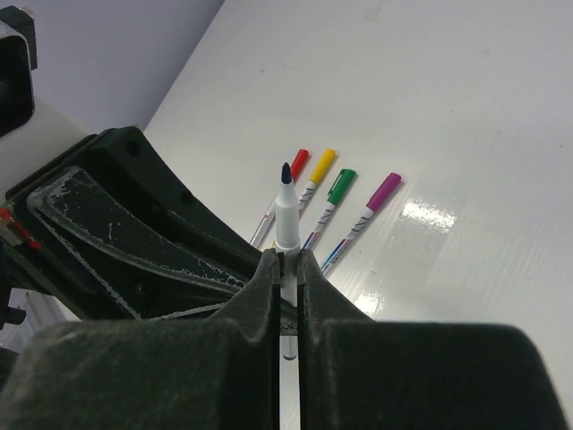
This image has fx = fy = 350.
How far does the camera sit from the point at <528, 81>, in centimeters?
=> Approx. 30.8 centimeters.
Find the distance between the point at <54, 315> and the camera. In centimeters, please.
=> Approx. 57.6 centimeters.
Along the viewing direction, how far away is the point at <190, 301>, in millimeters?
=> Approx. 161 millimeters.
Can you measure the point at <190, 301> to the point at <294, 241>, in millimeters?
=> Approx. 61 millimeters.
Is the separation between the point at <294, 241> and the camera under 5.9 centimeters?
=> No.
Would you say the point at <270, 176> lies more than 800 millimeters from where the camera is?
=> No.
